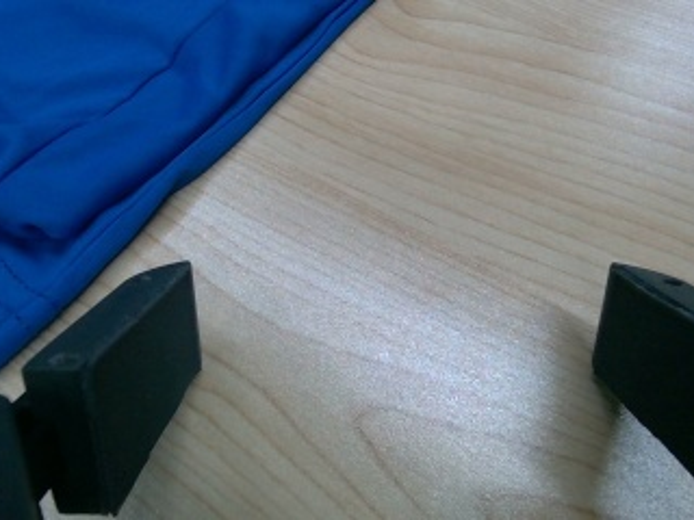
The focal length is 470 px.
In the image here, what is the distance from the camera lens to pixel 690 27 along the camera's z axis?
0.494 feet

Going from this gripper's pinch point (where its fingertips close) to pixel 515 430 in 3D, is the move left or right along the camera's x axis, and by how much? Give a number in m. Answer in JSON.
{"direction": "right", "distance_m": 0.023}

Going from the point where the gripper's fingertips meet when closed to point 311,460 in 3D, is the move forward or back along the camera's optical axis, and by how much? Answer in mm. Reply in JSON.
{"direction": "back", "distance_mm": 19}

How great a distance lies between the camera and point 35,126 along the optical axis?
0.436 ft

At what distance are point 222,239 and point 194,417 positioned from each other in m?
0.043

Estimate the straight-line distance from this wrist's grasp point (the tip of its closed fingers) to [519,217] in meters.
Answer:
0.037

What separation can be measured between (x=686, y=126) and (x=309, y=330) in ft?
0.394

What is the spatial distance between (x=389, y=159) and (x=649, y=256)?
69 millimetres

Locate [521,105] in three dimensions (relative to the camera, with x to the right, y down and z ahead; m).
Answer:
(0.051, -0.045, 0.136)

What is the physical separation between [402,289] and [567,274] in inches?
1.55

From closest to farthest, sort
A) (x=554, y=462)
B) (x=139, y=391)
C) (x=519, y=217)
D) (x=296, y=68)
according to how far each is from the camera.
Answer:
(x=139, y=391) < (x=554, y=462) < (x=519, y=217) < (x=296, y=68)

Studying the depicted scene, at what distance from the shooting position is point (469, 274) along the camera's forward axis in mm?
111

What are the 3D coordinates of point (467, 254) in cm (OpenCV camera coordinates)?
(2.9, -0.1, 11.3)

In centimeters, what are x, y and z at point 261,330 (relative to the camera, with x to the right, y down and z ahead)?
(-1.9, 1.6, 10.6)

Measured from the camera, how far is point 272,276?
0.112m

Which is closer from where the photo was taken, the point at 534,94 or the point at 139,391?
the point at 139,391

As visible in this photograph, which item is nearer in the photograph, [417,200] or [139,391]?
[139,391]

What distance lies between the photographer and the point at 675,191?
120 mm

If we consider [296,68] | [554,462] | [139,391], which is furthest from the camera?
[296,68]

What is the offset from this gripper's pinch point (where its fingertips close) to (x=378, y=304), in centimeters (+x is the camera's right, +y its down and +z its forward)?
(-0.3, 0.4, -0.4)

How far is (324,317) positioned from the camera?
0.351 ft

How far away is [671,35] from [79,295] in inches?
7.47

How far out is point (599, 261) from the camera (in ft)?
0.365

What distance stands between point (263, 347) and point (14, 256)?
0.219 ft

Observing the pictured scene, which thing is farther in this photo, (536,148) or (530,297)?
(536,148)

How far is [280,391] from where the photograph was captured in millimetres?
100

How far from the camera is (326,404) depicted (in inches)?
3.86
